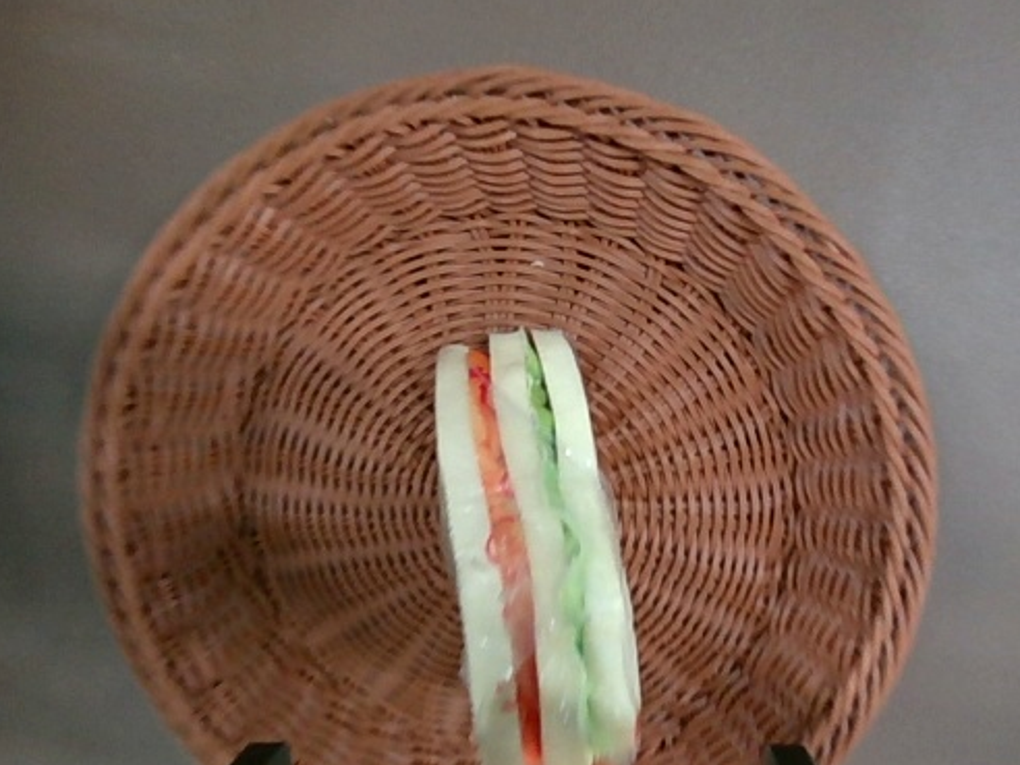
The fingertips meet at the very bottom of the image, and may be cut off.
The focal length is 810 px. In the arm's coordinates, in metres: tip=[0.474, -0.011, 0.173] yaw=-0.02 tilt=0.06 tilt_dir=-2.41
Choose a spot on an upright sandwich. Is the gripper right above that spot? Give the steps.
Upright sandwich: at (537, 562)
Spot straight below the gripper: (559, 640)
Gap right in the picture ~ -0.007 m
Gap up in the picture ~ 0.018 m
Picture right, in the arm's axes = (cos(yaw), sin(yaw)) = (cos(-0.02), sin(-0.02)) = (1.000, -0.020)
Picture up, in the arm's axes = (-sin(yaw), cos(yaw)) = (0.020, 1.000)
Move = gap right * picture right + gap up * picture up = -0.007 * (1.000, -0.020) + 0.018 * (0.020, 1.000) = (-0.007, 0.018) m
New position = tip + move = (0.474, -0.011) + (-0.007, 0.018) = (0.467, 0.007) m
Length of the move = sqrt((-0.007)**2 + 0.018**2) = 0.019 m
Lined up (within 0.02 m)? 0.019 < 0.02, so yes
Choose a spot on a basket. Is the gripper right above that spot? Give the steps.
Basket: at (237, 407)
Spot straight below the gripper: (559, 640)
Gap right in the picture ~ -0.130 m
Gap up in the picture ~ 0.057 m
Picture right, in the arm's axes = (cos(yaw), sin(yaw)) = (cos(-0.02), sin(-0.02)) = (1.000, -0.020)
Picture up, in the arm's axes = (-sin(yaw), cos(yaw)) = (0.020, 1.000)
Move = gap right * picture right + gap up * picture up = -0.130 * (1.000, -0.020) + 0.057 * (0.020, 1.000) = (-0.129, 0.060) m
New position = tip + move = (0.474, -0.011) + (-0.129, 0.060) = (0.345, 0.049) m
Length of the move = sqrt((-0.129)**2 + 0.060**2) = 0.142 m
Lined up (within 0.02 m)? 0.142 >= 0.02, so no
